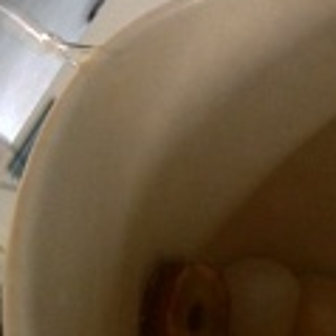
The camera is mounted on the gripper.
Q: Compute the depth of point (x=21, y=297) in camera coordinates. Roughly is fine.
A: 69 millimetres
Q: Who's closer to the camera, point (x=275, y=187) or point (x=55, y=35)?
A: point (x=275, y=187)
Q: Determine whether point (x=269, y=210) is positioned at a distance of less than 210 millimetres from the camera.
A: yes
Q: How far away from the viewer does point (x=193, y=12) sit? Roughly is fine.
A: 91 millimetres
